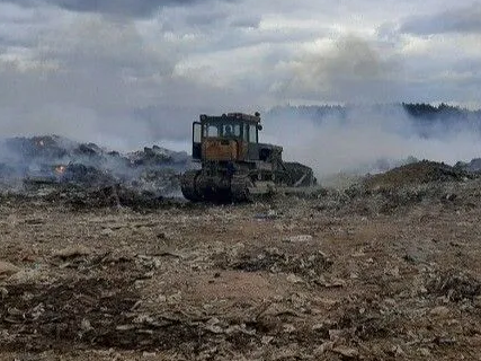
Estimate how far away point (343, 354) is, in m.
6.484
